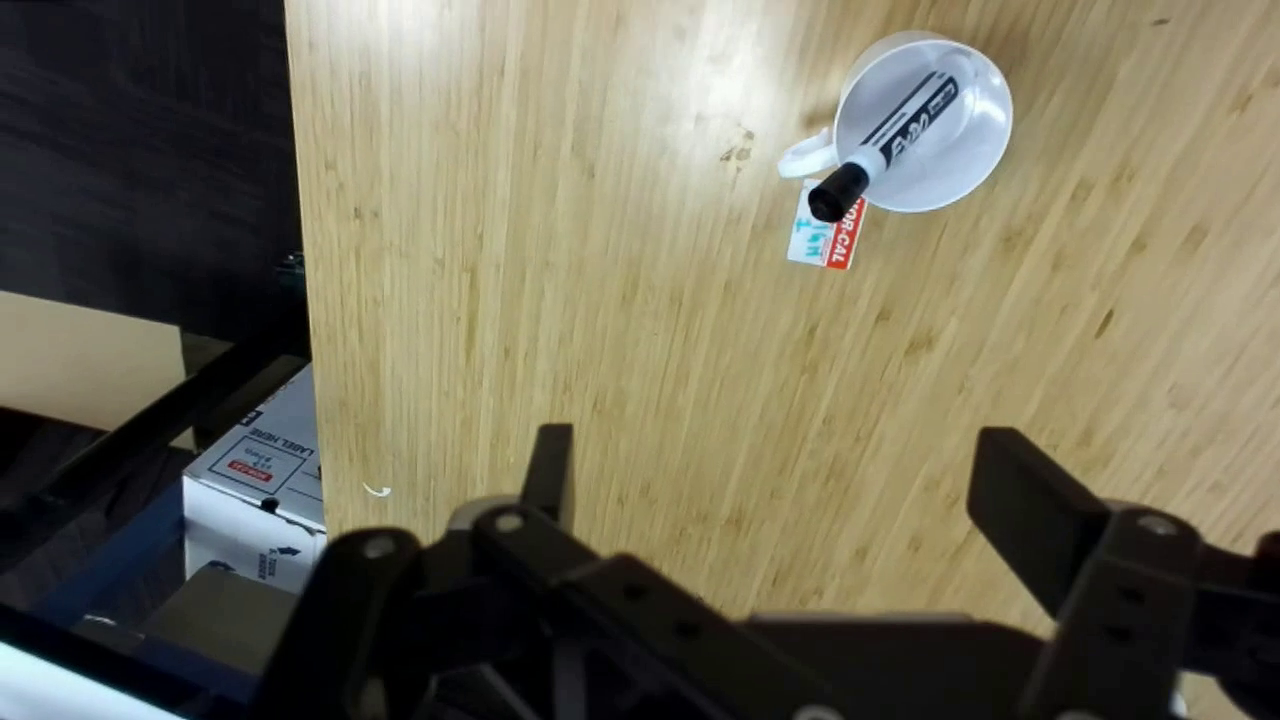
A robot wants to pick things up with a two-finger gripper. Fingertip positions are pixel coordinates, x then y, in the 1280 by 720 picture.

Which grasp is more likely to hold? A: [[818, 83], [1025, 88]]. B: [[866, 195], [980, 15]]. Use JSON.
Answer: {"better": "A", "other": "slips"}

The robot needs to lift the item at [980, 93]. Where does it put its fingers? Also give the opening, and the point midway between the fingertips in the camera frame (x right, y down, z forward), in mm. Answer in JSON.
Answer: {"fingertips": [[819, 99], [1021, 135]], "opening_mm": 89, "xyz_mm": [125, -110, 328]}

